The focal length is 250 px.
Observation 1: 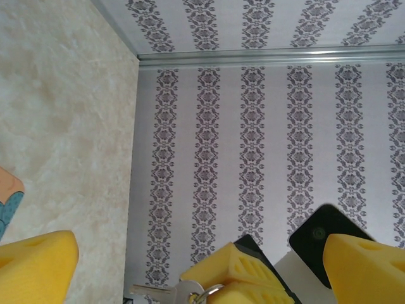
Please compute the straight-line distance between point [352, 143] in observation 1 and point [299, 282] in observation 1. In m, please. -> The distance is about 0.642 meters.
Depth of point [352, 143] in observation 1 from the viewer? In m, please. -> Roughly 0.688 meters from the viewpoint.
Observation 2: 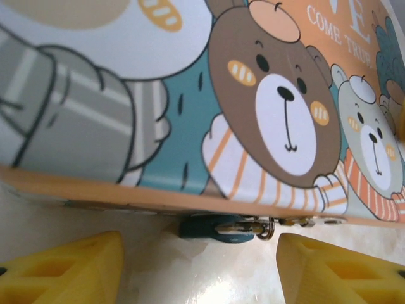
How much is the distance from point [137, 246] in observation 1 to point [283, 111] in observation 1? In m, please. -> 0.590 meters
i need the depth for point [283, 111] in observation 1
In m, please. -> Depth: 0.728 meters.
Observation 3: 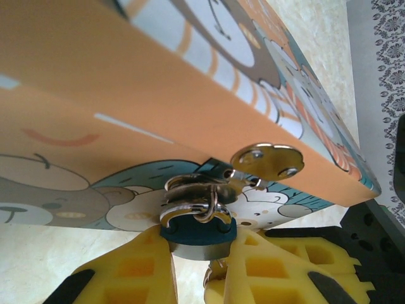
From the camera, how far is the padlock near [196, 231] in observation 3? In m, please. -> The camera is 0.082 meters from the padlock near [196, 231] in observation 3.
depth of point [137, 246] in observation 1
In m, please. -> Its depth is about 0.742 meters.
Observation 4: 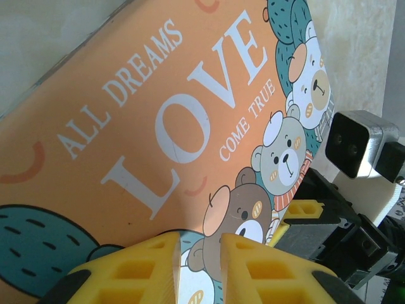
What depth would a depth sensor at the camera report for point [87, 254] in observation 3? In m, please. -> About 0.131 meters.
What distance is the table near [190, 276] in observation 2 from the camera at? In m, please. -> It's 0.114 meters away.
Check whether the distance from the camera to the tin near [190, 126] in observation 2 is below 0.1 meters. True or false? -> true
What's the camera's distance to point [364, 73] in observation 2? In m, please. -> Depth: 0.098 meters.
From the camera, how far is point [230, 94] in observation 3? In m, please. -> Roughly 0.043 meters from the viewpoint.
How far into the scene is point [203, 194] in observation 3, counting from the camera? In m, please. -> Close to 0.076 meters.
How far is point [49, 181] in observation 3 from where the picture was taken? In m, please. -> Estimated at 0.063 meters.
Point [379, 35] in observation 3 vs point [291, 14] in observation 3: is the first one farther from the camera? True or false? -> true
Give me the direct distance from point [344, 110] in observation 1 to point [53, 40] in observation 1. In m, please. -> I'd say 0.718 meters.
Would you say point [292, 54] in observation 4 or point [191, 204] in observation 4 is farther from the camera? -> point [292, 54] in observation 4
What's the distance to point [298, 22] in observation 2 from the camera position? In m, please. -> Around 0.078 meters.
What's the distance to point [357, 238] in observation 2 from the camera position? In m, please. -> I'd estimate 0.202 meters.
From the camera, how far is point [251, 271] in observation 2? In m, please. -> Roughly 0.134 meters from the viewpoint.
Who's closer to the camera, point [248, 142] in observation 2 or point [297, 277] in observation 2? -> Point [248, 142] in observation 2, I think.
